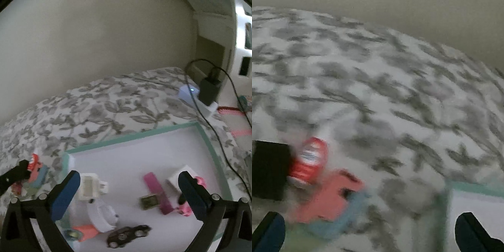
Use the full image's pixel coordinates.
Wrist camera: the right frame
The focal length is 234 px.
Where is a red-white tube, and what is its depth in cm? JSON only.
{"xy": [311, 162], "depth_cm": 22.5}
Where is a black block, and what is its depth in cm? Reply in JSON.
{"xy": [266, 175], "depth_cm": 20.1}
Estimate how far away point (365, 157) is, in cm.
26.0
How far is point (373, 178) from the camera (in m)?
0.249
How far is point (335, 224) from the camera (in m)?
0.200
